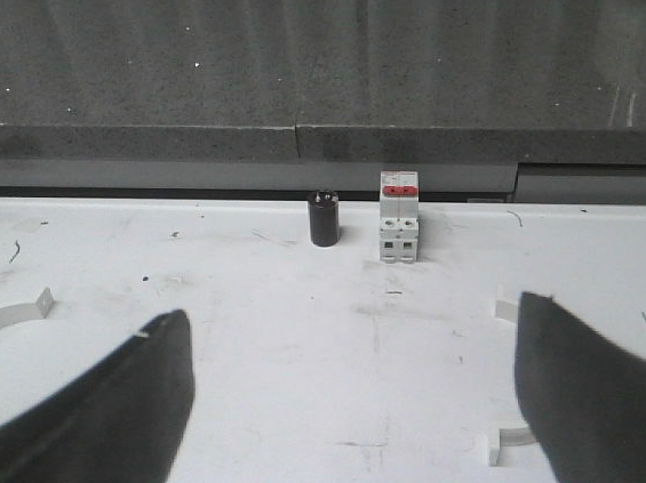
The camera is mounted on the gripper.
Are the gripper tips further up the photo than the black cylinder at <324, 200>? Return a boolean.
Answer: false
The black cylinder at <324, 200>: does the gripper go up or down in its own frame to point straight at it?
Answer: down
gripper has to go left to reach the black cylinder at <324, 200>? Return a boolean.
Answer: true
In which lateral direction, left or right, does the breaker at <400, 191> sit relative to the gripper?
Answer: right
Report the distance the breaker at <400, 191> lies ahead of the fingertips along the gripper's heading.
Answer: roughly 37.7 cm
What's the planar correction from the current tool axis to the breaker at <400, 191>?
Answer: 4.2 cm to the right; 10.3 cm down
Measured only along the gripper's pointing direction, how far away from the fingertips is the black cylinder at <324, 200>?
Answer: roughly 39.6 cm
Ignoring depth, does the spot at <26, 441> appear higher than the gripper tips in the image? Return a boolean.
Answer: false
